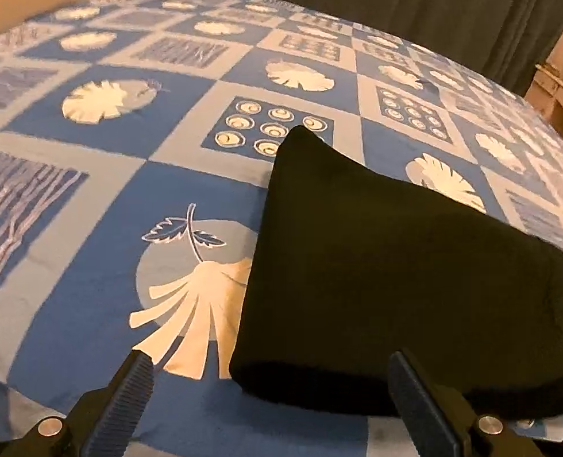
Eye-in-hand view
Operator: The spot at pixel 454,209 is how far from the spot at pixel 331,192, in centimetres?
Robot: Approximately 12 centimetres.
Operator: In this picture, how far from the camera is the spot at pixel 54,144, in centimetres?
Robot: I'd say 32 centimetres.
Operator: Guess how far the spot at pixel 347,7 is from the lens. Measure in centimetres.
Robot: Roughly 243 centimetres.
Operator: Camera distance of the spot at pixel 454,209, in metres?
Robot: I'd say 0.29 metres.
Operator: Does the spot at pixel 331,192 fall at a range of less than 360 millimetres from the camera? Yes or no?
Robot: yes
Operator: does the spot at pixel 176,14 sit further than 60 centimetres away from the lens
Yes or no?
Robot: yes
